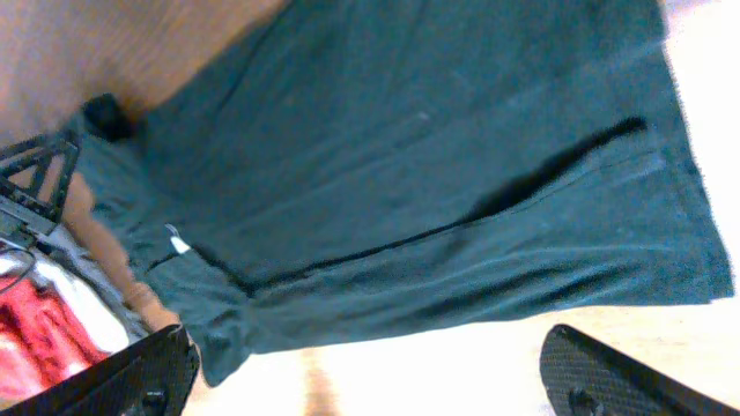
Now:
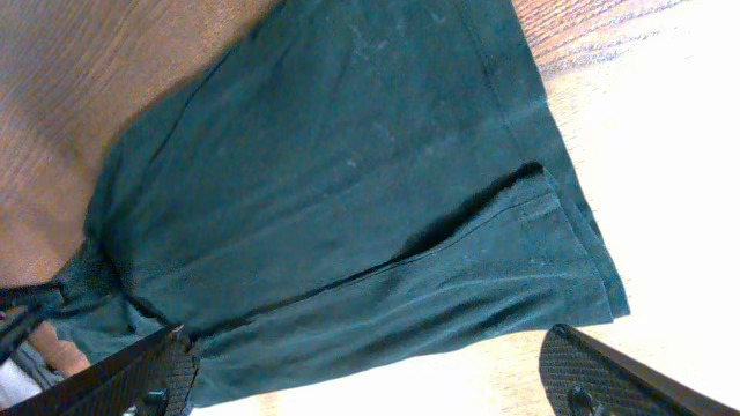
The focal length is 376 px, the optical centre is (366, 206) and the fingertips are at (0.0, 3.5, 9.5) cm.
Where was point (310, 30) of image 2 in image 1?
out of view
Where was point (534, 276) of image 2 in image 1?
[619, 247]
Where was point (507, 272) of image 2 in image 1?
[587, 240]
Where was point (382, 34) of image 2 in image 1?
out of view
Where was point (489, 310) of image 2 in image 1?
[561, 280]
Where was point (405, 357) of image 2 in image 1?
[466, 322]
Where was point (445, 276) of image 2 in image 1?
[515, 242]
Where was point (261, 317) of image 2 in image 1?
[320, 272]
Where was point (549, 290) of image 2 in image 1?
[636, 263]
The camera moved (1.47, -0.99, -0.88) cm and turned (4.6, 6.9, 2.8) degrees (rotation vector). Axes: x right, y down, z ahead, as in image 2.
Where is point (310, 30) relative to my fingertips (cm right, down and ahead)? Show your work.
Same point in image 1: out of view, so can't triangulate
Depth by eye ≈ 21.7 cm
Right of the camera = (x - centre x) · depth / focal length = (310 - 366) · 21.7 / 376 = -3.2 cm
Down from the camera = (y - centre y) · depth / focal length = (30 - 206) · 21.7 / 376 = -10.2 cm
Offset = (right, down, depth) - fingertips = (-3.2, -10.2, 21.7) - (0.0, 3.5, 9.5) = (-3.2, -13.7, 12.2) cm
Between the fingers? no
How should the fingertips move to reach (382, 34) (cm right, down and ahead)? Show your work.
Same point in image 1: out of view, so can't triangulate
Depth by eye ≈ 20.7 cm
Right of the camera = (x - centre x) · depth / focal length = (382 - 366) · 20.7 / 376 = 0.9 cm
Down from the camera = (y - centre y) · depth / focal length = (34 - 206) · 20.7 / 376 = -9.5 cm
Offset = (right, down, depth) - fingertips = (0.9, -9.5, 20.7) - (0.0, 3.5, 9.5) = (0.9, -13.0, 11.2) cm
Between the fingers? no
